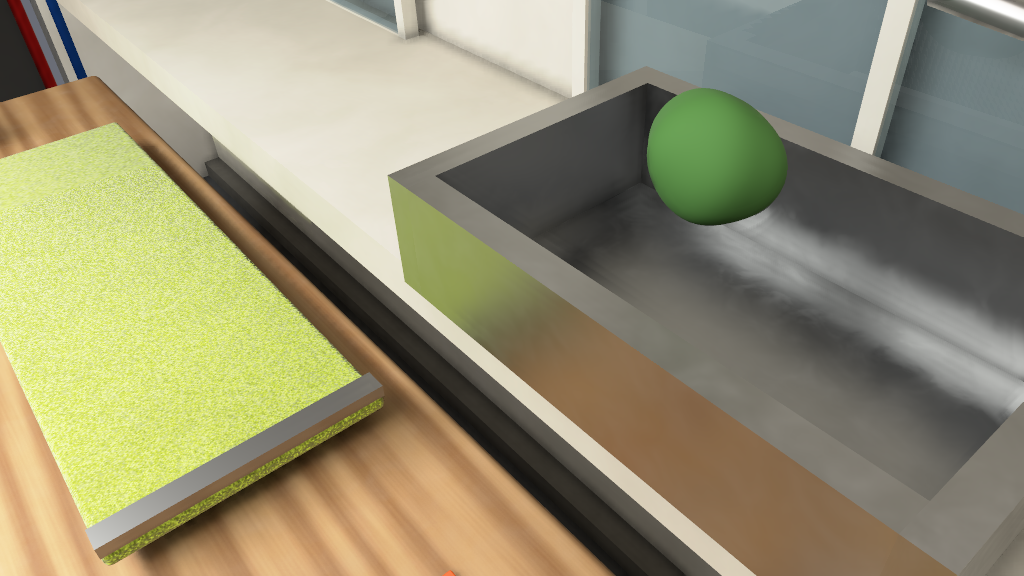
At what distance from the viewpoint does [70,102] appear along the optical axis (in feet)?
7.70

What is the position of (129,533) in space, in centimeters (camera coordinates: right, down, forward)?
(-50.7, 32.6, 104.4)

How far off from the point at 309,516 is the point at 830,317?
0.79 metres

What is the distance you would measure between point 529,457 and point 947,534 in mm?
1741

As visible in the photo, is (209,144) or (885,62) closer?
(885,62)

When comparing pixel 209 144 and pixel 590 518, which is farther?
pixel 209 144

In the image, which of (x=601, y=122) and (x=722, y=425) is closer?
(x=722, y=425)

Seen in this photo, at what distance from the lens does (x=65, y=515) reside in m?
1.20

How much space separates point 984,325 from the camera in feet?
2.80

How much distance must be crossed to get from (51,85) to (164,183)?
1687 millimetres

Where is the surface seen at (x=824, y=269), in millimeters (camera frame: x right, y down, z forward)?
(393, -23, 989)

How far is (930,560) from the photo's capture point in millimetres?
517

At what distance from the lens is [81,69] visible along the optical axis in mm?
3109

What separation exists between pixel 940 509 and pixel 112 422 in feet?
3.74

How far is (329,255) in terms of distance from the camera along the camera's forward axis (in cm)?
301.1

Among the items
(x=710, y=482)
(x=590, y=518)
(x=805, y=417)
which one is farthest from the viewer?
(x=590, y=518)

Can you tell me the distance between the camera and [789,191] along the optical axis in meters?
0.98

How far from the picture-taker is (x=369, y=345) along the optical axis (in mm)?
1464

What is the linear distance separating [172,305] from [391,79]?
1.995 ft

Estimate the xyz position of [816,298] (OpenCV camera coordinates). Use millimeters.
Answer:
(373, 13, 965)

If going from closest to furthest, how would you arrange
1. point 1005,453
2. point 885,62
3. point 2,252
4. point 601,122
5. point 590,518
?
point 1005,453 < point 885,62 < point 601,122 < point 2,252 < point 590,518

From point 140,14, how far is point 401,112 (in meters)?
0.93

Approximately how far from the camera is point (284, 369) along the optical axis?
4.254 ft
